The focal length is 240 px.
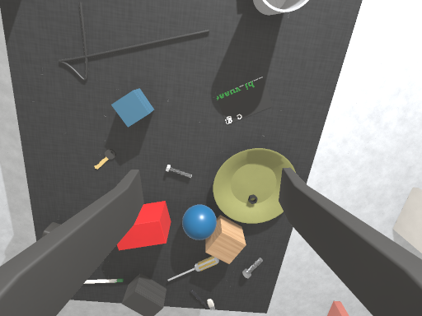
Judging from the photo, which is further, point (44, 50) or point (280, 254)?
point (280, 254)

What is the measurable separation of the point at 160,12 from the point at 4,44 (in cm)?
121.3

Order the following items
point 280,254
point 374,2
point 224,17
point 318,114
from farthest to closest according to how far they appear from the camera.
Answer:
point 374,2 → point 280,254 → point 318,114 → point 224,17

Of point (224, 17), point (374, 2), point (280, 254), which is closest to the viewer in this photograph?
point (224, 17)

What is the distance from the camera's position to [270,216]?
0.475m

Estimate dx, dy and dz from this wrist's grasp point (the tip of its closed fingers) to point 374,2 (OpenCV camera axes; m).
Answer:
(0.754, -0.736, 0.951)

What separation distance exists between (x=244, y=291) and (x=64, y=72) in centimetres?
59.5

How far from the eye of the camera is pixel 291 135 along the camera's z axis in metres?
0.436

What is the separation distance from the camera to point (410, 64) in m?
1.194

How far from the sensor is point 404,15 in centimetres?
111.6

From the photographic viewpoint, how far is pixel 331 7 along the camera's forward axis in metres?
0.365

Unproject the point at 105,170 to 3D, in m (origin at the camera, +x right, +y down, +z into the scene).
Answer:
(-0.201, 0.024, 0.452)

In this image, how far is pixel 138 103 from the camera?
368 millimetres

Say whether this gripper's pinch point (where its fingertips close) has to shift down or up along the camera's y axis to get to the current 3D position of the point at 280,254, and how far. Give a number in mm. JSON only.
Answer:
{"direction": "down", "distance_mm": 202}

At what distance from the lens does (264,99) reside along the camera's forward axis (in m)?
0.411

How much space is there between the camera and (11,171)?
134.2 centimetres

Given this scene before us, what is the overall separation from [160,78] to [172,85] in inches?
0.89

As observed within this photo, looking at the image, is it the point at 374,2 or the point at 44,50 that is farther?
the point at 374,2

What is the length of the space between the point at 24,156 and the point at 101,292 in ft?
1.174

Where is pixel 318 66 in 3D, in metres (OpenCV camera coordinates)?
(0.180, -0.154, 0.395)

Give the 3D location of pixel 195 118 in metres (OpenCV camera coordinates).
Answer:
(-0.029, -0.070, 0.421)

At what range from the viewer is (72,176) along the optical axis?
45.4 centimetres

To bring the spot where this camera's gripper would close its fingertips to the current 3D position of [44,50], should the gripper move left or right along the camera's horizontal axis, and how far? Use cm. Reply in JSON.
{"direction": "left", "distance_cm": 26.5}

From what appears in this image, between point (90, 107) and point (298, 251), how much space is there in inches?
63.26

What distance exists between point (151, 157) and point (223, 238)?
0.672 ft

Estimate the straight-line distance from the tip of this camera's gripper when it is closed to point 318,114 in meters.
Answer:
0.354
